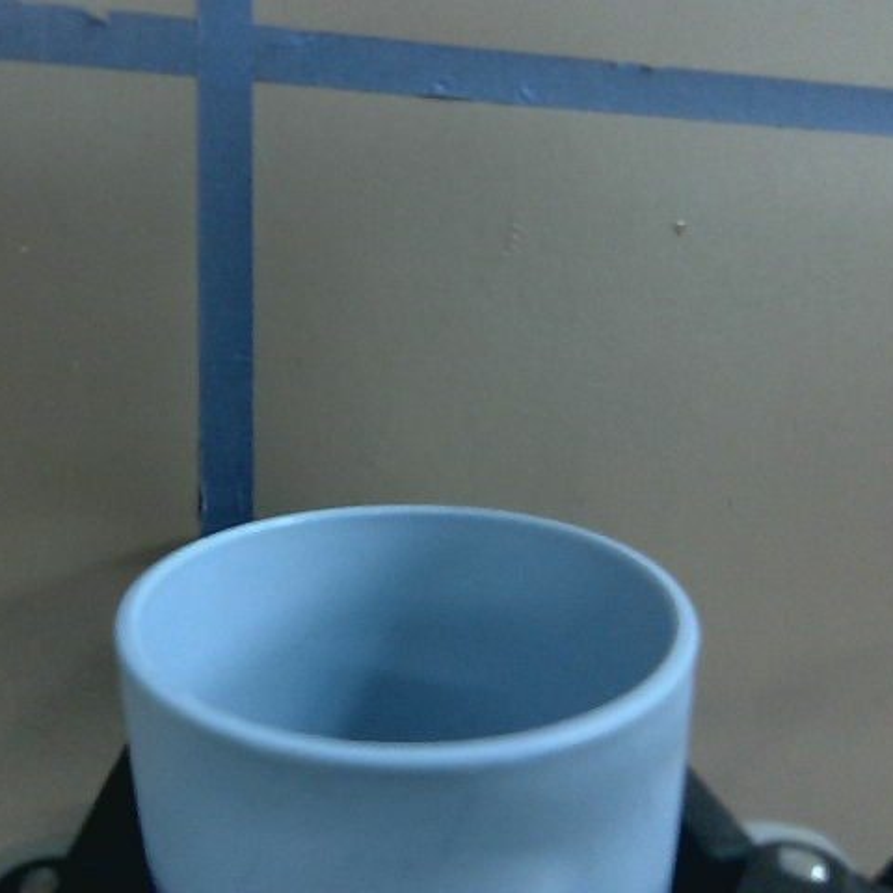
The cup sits 0.5in from the gripper's fingertips.
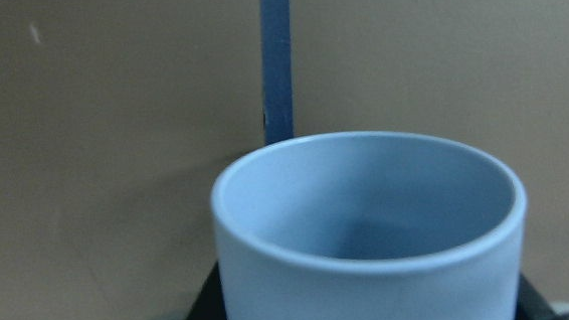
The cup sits 0.7in from the gripper's fingertips.
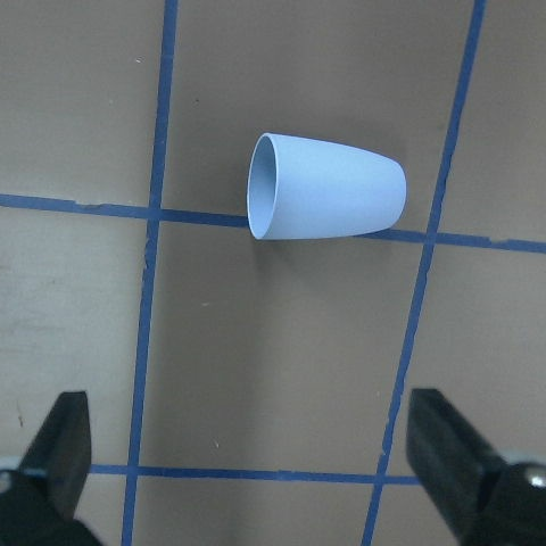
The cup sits 9.3in from the gripper's fingertips.
